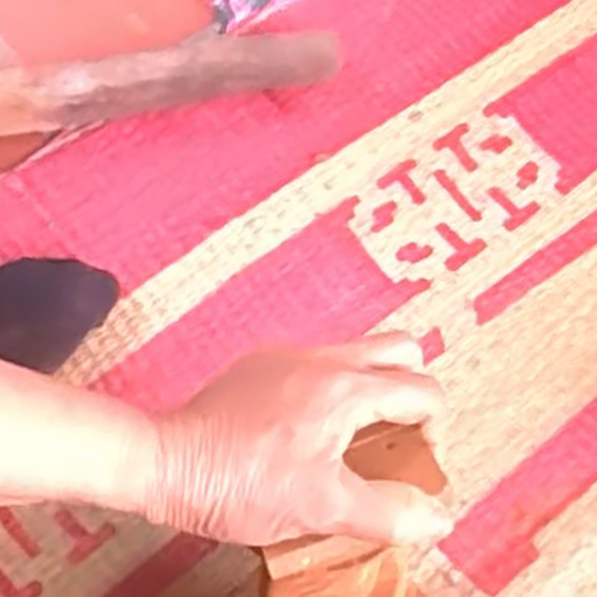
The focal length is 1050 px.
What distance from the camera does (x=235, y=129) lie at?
0.70 meters

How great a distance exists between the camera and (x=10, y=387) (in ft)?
1.24

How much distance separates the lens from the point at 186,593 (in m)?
0.58

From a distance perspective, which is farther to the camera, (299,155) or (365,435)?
(299,155)

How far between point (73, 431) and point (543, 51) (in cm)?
47.1

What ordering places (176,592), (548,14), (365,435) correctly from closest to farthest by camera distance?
(365,435), (176,592), (548,14)

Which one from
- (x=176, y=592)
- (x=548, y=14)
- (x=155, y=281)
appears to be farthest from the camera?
(x=548, y=14)

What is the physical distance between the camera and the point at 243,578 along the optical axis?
1.936 feet

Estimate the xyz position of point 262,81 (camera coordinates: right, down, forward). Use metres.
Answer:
(-0.024, -0.143, 0.686)

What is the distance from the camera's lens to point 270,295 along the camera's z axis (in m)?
0.65

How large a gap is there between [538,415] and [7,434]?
0.35 metres

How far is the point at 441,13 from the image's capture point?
0.73 metres

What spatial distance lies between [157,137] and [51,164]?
71mm

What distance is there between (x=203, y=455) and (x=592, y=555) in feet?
0.93

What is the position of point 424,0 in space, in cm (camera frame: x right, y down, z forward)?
(8.9, -21.2, 73.0)

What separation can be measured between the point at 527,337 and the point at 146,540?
25.4 cm

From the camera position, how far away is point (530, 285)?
65.6 centimetres

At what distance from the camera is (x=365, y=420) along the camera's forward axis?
42.7 centimetres

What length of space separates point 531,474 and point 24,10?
49.2 cm

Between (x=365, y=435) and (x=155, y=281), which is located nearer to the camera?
(x=365, y=435)

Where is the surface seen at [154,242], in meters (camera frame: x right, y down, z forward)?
(-0.090, -0.036, 0.669)

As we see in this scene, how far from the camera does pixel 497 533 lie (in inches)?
23.62
